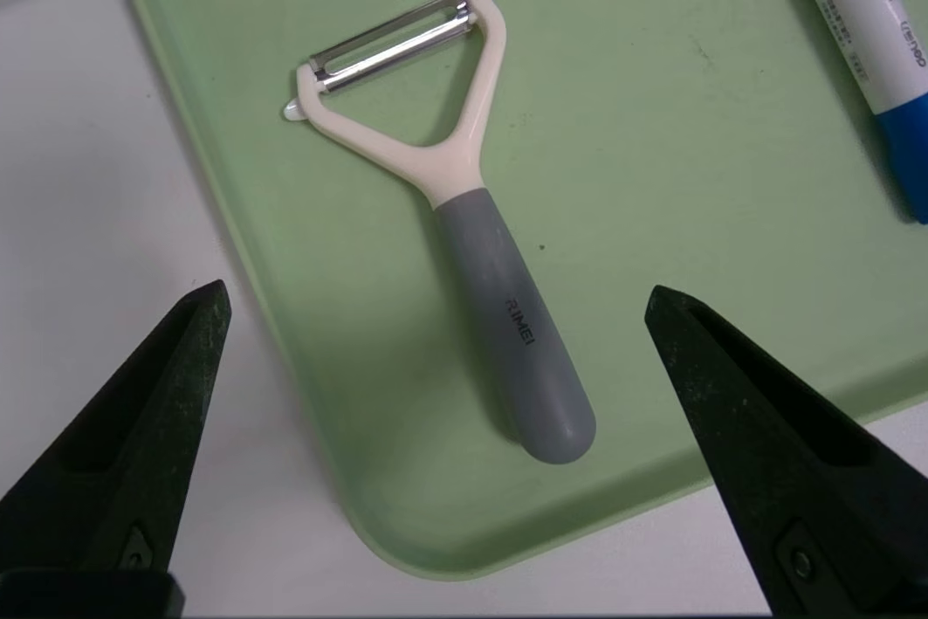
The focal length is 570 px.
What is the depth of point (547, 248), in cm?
18.0
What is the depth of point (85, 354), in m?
0.186
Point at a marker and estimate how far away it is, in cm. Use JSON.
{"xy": [888, 58], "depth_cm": 16.3}
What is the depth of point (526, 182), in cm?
17.9
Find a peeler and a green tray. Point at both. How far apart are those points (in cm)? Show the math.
Peeler: pixel (546, 402), depth ≈ 16.2 cm
Green tray: pixel (686, 175), depth ≈ 17.8 cm
Difference across the image ≈ 8.5 cm
Depth difference = 17.8 - 16.2 = 1.6 cm
Total distance = √(difference across the image² + depth difference²) = √(8.5² + 1.6²) = 8.6 cm
